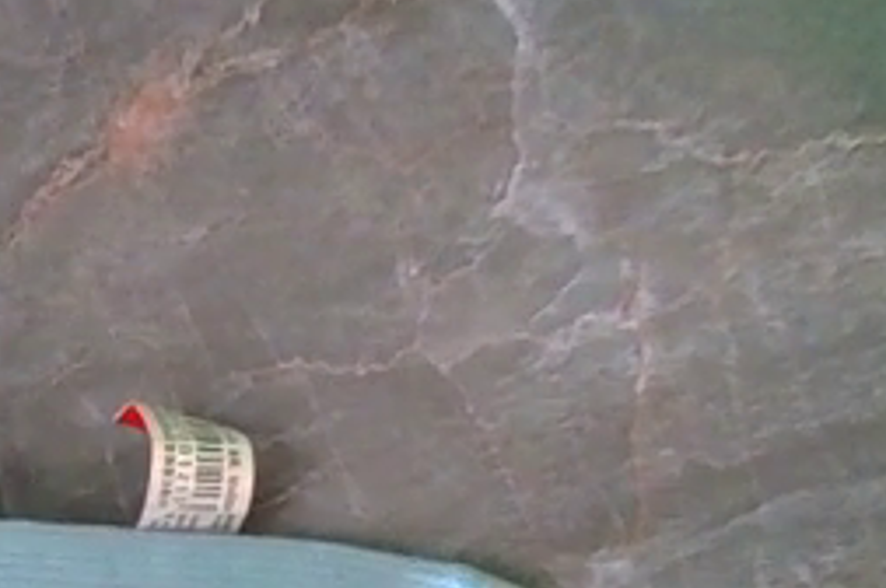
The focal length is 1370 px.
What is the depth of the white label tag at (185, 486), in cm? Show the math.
Real size ≈ 1.7 cm
Edges: (185, 414), (185, 530)
Apparent size = 530 − 414 = 116 px
Distance = focal length × real size ÷ apparent size = 1370 × 1.7 ÷ 116 = 20.1 cm
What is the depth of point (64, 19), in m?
0.223
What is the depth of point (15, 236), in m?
0.225
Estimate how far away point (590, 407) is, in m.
0.198
